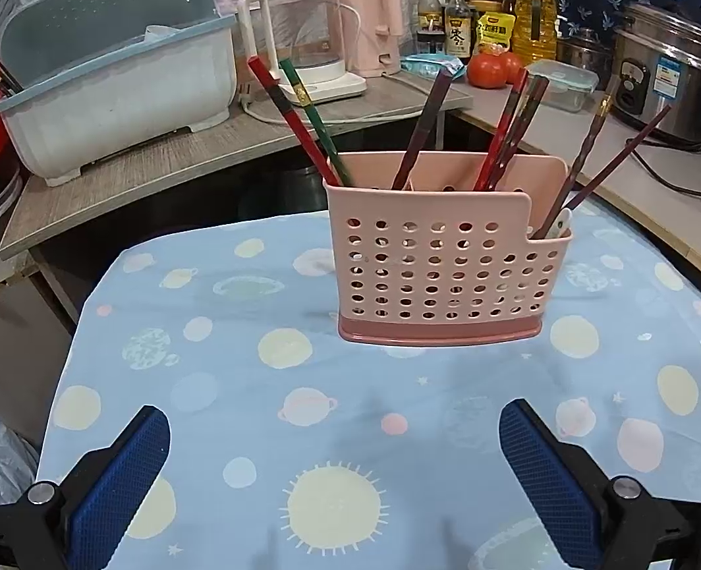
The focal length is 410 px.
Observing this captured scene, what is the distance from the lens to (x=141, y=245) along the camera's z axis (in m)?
0.49

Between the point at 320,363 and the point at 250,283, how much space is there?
0.13 metres

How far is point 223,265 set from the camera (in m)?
0.44

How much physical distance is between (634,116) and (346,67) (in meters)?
0.60

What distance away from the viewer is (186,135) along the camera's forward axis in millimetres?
601

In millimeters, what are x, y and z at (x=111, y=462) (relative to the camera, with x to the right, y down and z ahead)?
(-55, 41, 75)

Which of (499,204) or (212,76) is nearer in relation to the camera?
(499,204)

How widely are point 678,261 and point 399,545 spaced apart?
478 mm

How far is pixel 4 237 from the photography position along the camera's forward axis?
43.4 cm

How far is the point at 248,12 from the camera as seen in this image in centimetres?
56.2

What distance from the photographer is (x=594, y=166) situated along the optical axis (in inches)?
20.24

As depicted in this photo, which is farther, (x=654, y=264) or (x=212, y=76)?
(x=212, y=76)

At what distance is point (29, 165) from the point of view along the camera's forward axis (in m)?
0.47

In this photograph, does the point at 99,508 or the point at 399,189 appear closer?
the point at 99,508

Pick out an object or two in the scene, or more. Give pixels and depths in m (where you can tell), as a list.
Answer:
- pink perforated utensil holder (446, 271): 0.292 m
- glass kettle (304, 37)
- grey-blue dish rack (113, 76): 0.455 m
- blue planet-print cloth (331, 485): 0.256 m
- white spoon (555, 225): 0.293 m

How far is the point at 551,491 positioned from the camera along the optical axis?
8.0 centimetres

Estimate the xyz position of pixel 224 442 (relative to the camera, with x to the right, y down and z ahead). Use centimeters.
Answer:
(-9.5, 12.0, 28.2)

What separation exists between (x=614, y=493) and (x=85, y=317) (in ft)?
1.57
